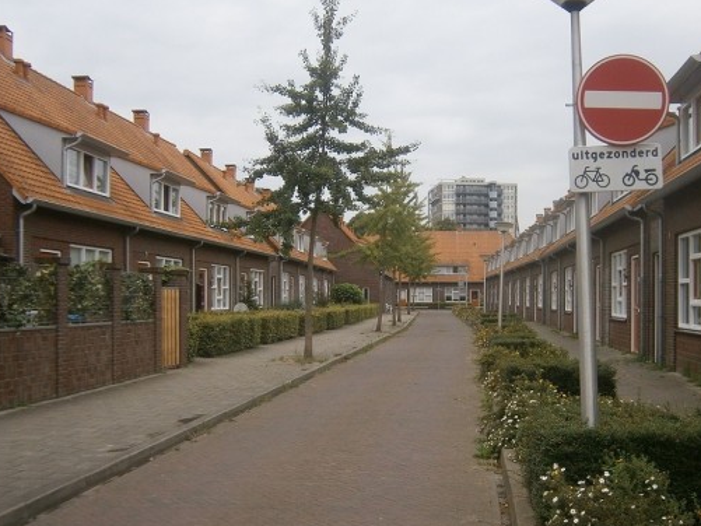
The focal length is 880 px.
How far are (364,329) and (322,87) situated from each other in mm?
20511

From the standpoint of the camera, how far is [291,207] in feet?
66.9

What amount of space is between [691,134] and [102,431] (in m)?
11.7

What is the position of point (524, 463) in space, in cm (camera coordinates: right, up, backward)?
(133, -154, -662)

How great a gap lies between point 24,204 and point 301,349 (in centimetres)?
950

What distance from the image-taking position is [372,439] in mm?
10230

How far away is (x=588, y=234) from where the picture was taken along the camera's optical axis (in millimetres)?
6214

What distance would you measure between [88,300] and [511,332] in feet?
30.2

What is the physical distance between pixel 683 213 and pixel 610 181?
34.7 feet

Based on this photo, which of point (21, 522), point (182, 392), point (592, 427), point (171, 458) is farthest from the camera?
point (182, 392)

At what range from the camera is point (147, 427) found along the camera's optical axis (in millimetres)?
10701

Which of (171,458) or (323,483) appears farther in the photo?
(171,458)

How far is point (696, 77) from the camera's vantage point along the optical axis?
15.0 m

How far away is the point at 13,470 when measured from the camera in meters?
8.00

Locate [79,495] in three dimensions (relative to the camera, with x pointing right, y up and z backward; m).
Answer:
(-2.30, -1.98, -7.54)

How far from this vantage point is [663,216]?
55.7ft

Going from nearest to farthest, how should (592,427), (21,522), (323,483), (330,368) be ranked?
(592,427) < (21,522) < (323,483) < (330,368)

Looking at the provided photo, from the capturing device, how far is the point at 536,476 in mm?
5754

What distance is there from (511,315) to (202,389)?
30341 mm

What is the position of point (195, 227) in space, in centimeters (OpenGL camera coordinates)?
(-518, 117, -3009)

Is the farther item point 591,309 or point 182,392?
point 182,392

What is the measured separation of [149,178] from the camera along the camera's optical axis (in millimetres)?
27115

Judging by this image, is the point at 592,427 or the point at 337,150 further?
the point at 337,150
